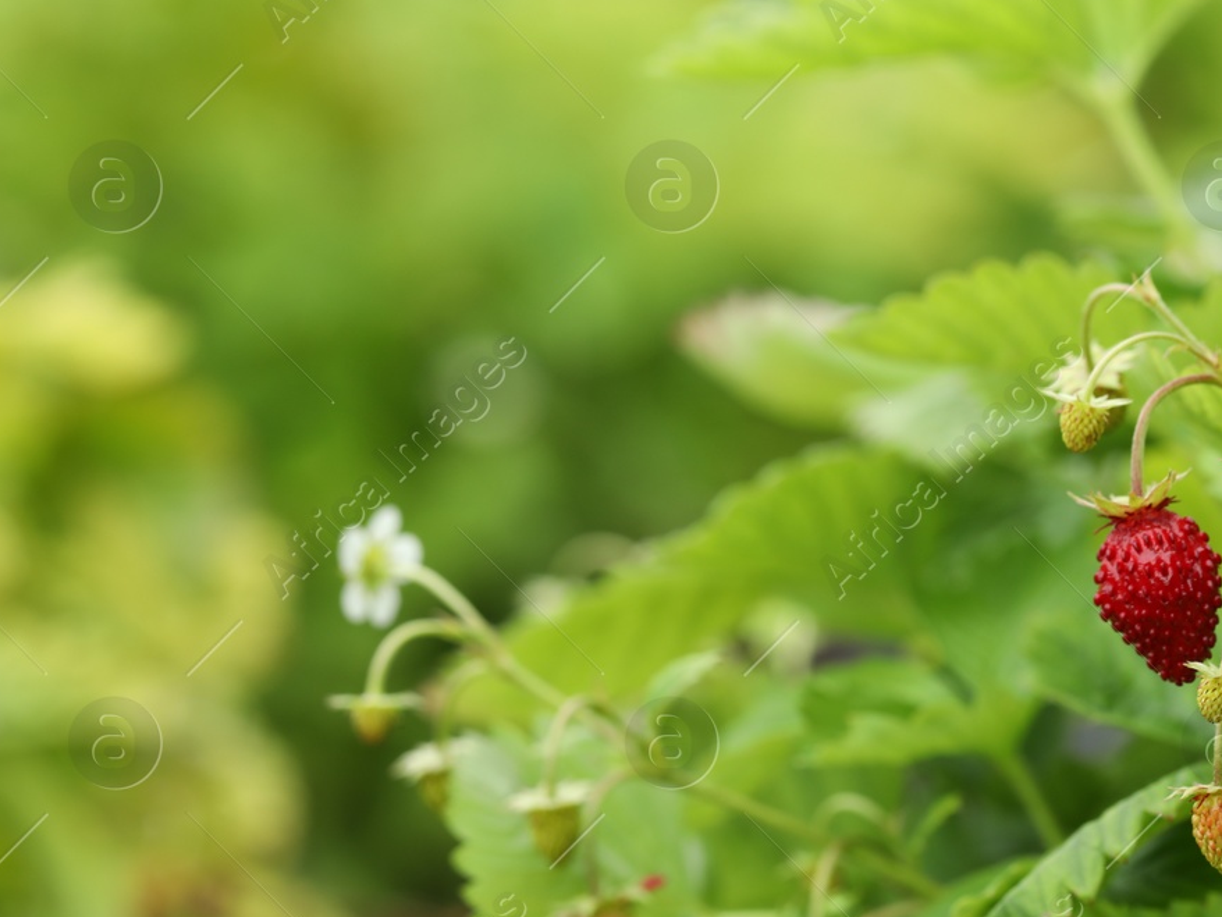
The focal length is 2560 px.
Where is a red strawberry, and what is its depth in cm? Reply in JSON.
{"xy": [1158, 585], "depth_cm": 20.0}
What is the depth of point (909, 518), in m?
0.28
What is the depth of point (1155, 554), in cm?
20.1
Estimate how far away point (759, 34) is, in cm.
27.8
